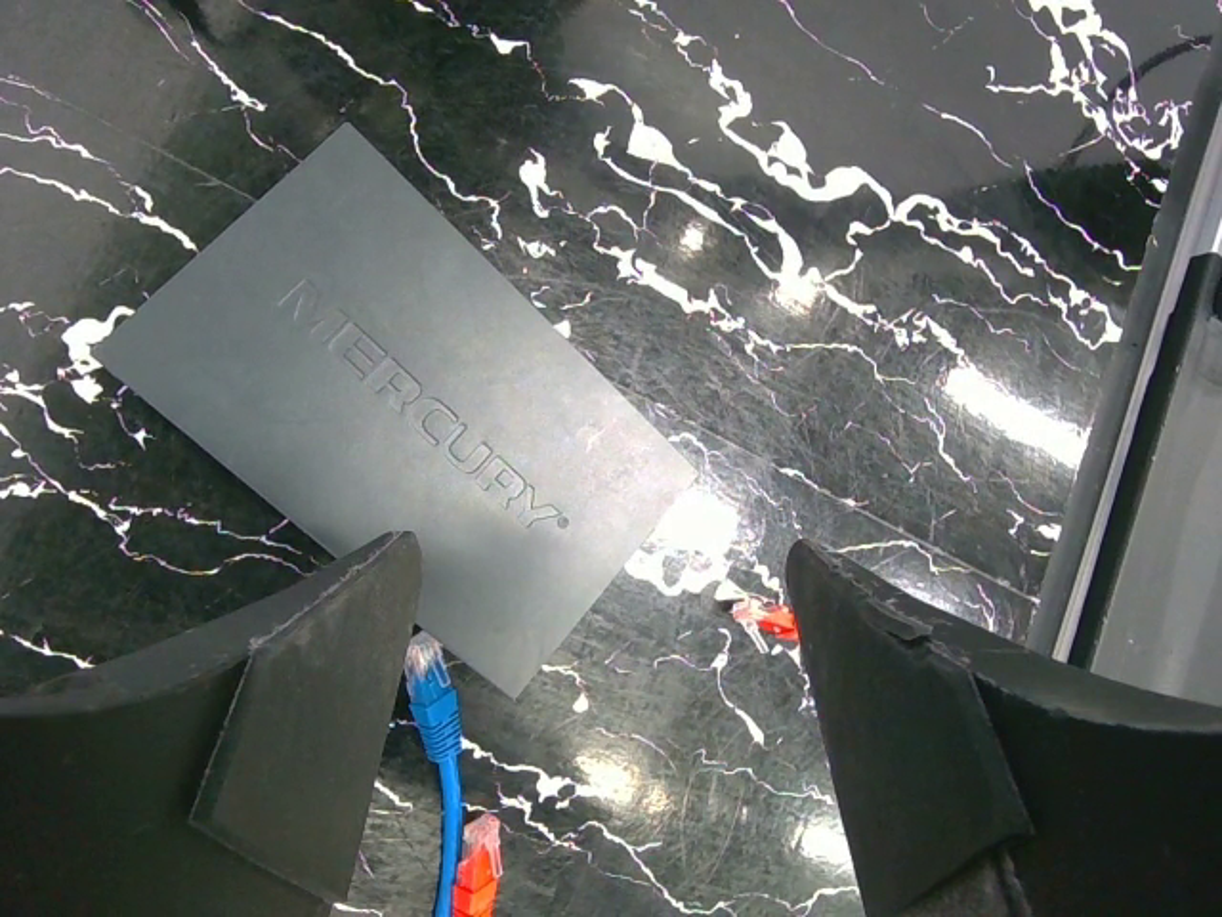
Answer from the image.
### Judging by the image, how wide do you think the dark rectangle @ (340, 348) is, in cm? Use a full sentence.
Measured across, the dark rectangle @ (340, 348) comes to 9.8cm.

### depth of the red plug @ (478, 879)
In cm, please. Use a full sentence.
The depth of the red plug @ (478, 879) is 24.8cm.

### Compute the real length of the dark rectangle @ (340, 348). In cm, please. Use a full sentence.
Physically, the dark rectangle @ (340, 348) is about 15.6cm in length.

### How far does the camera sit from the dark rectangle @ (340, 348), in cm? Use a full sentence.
The range from the camera to the dark rectangle @ (340, 348) is 22.1cm.

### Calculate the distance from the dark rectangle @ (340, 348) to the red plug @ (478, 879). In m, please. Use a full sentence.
The actual distance between the dark rectangle @ (340, 348) and the red plug @ (478, 879) is close to 0.180m.

